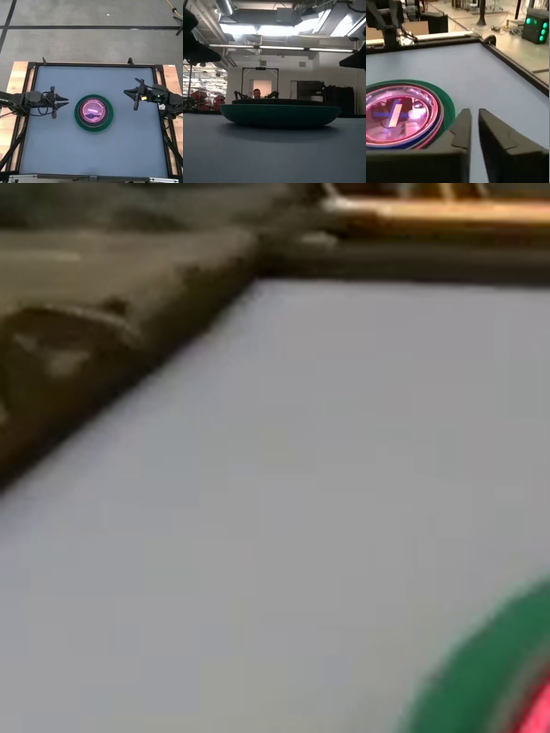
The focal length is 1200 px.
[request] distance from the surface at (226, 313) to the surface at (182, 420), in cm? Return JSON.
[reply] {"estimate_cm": 13.8}
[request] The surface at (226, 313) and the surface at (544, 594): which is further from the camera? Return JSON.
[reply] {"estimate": "surface at (226, 313)"}
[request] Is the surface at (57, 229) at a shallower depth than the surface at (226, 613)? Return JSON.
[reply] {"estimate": false}
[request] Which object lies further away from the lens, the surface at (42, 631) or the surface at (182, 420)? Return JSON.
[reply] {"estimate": "surface at (182, 420)"}
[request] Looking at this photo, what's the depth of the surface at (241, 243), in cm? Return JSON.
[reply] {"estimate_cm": 76.5}
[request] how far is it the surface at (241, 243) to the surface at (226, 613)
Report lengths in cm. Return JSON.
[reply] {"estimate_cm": 37.4}
